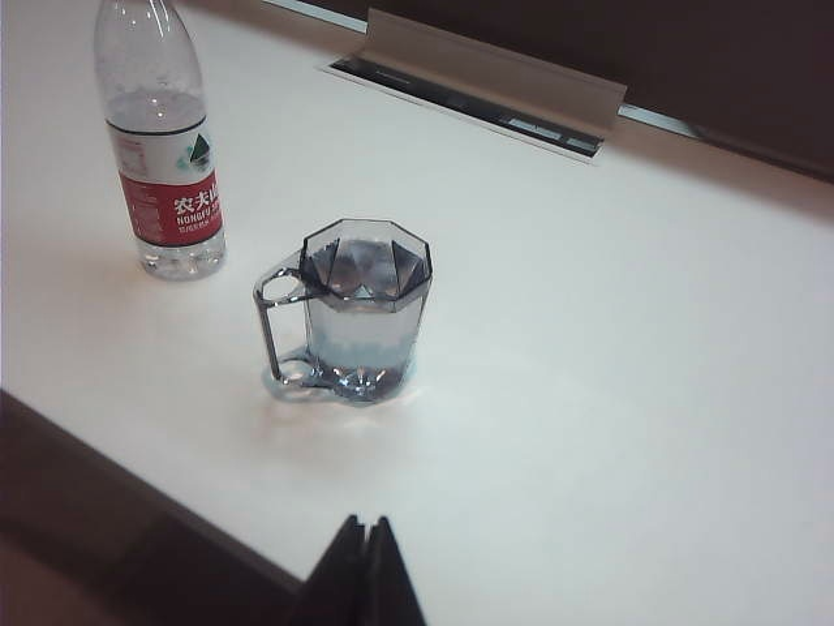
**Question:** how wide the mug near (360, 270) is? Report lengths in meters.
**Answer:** 0.102 meters

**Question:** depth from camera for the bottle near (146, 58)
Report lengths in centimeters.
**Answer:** 35.0 centimeters

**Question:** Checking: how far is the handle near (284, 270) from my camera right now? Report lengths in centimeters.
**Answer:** 34.7 centimeters

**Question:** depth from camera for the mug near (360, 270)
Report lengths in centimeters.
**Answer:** 39.1 centimeters

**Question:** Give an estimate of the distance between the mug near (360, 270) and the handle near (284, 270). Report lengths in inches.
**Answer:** 2.3 inches

